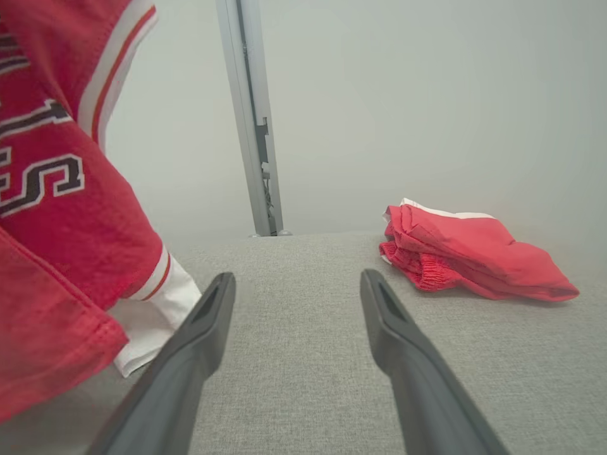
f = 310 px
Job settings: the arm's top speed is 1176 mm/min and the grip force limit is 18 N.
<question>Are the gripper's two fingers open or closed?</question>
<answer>Open</answer>
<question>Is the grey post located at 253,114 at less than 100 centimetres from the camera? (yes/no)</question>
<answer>Yes.</answer>
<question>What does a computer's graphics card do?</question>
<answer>It produces the images that are shown on the screen.</answer>
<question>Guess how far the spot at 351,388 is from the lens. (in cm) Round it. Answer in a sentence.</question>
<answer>It's 20 centimetres away.</answer>
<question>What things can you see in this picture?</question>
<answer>Red jersey, bundled red cloth, grey surface, metal post, gripper fingers</answer>
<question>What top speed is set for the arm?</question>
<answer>1176 mm/min</answer>
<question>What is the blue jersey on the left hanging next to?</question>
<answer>The jersey is red, not blue.</answer>
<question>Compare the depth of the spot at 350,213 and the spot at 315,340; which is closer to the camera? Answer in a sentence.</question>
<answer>The spot at 315,340 is closer to the camera.</answer>
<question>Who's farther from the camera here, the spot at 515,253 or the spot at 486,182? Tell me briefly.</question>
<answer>The spot at 486,182.</answer>
